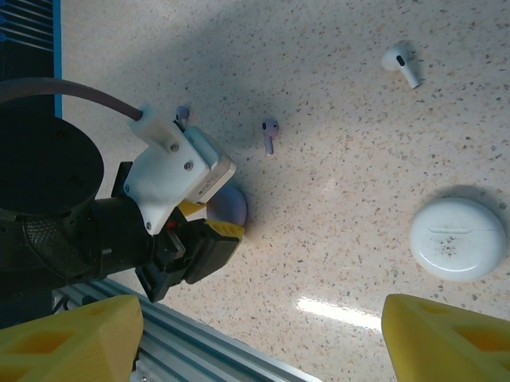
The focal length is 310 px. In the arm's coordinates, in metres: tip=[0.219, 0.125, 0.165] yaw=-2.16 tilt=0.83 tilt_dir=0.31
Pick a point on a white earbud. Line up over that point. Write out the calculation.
White earbud: at (395, 59)
Spot straight below the gripper: (405, 248)
Error right in the image: about -0.003 m
Error up in the image: about 0.125 m
Image right, in the arm's axes = (cos(yaw), sin(yaw)) = (cos(-2.16), sin(-2.16)) = (-0.556, -0.831)
Image up, in the arm's axes = (-sin(yaw), cos(yaw)) = (0.831, -0.556)
Move = error right * image right + error up * image up = -0.003 * (-0.556, -0.831) + 0.125 * (0.831, -0.556) = (0.106, -0.067) m
New position = tip + move = (0.219, 0.125) + (0.106, -0.067) = (0.325, 0.058) m
Distance to move = sqrt(0.106^2 + (-0.067)^2) = 0.125 m
Already lined up (within 0.02 m)? 0.125 >= 0.02, so no
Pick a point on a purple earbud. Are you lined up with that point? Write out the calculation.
Purple earbud: at (269, 126)
Spot straight below the gripper: (405, 248)
Error right in the image: about -0.111 m
Error up in the image: about 0.098 m
Image right, in the arm's axes = (cos(yaw), sin(yaw)) = (cos(-2.16), sin(-2.16)) = (-0.556, -0.831)
Image up, in the arm's axes = (-sin(yaw), cos(yaw)) = (0.831, -0.556)
Move = error right * image right + error up * image up = -0.111 * (-0.556, -0.831) + 0.098 * (0.831, -0.556) = (0.143, 0.038) m
New position = tip + move = (0.219, 0.125) + (0.143, 0.038) = (0.362, 0.163) m
Distance to move = sqrt(0.143^2 + 0.038^2) = 0.148 m
Lined up (within 0.02 m)? 0.148 >= 0.02, so no
